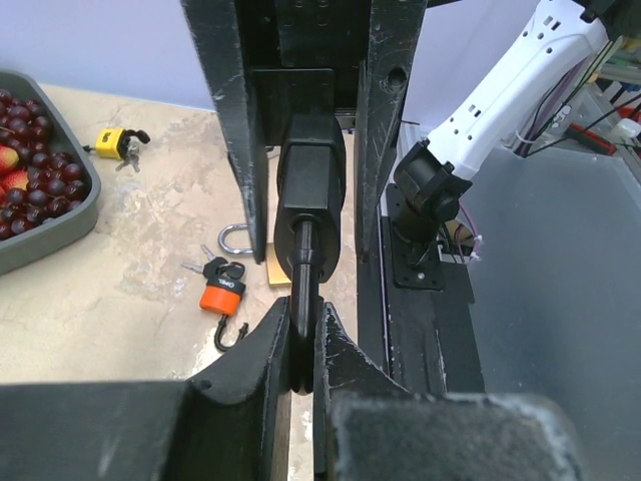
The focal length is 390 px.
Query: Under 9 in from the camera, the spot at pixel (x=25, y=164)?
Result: no
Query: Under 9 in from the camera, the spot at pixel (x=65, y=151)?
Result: no
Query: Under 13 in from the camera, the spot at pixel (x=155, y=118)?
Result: no
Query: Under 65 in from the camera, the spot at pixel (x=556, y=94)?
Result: yes
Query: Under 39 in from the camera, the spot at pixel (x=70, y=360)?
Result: yes
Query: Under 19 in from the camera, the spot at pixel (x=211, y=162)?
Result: no
